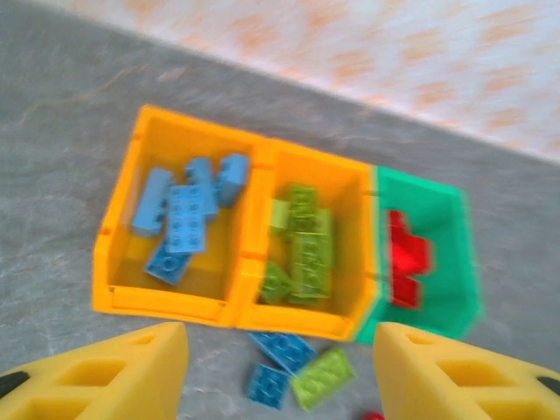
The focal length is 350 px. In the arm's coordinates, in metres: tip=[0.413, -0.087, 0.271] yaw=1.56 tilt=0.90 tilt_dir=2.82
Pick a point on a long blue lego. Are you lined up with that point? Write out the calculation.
Long blue lego: pixel (289, 350)
Going straight down, the gripper lands at: (184, 348)
Gap right in the image ≈ 0.097 m
Gap up in the image ≈ -0.002 m
Image right, in the arm's axes = (cos(yaw), sin(yaw)) = (cos(1.56), sin(1.56)) = (0.011, 1.000)
Image up, in the arm's axes = (-sin(yaw), cos(yaw)) = (-1.000, 0.011)
Move = gap right × image right + gap up × image up = 0.097 × (0.011, 1.000) + (-0.002) × (-1.000, 0.011) = (0.003, 0.097) m
Goal = tip + move = (0.413, -0.087) + (0.003, 0.097) = (0.416, 0.010) m
Distance to move = √(0.003² + 0.097²) = 0.097 m
Lined up (within 0.02 m)? 0.097 ≥ 0.02, so no
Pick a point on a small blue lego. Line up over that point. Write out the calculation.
Small blue lego: pixel (150, 210)
Going straight down, the gripper lands at: (184, 348)
Gap right in the image ≈ -0.044 m
Gap up in the image ≈ 0.122 m
Image right, in the arm's axes = (cos(yaw), sin(yaw)) = (cos(1.56), sin(1.56)) = (0.011, 1.000)
Image up, in the arm's axes = (-sin(yaw), cos(yaw)) = (-1.000, 0.011)
Move = gap right × image right + gap up × image up = -0.044 × (0.011, 1.000) + 0.122 × (-1.000, 0.011) = (-0.122, -0.043) m
Goal = tip + move = (0.413, -0.087) + (-0.122, -0.043) = (0.291, -0.130) m
Distance to move = √((-0.122)² + (-0.043)²) = 0.129 m
Already lined up (within 0.02 m)? 0.129 ≥ 0.02, so no
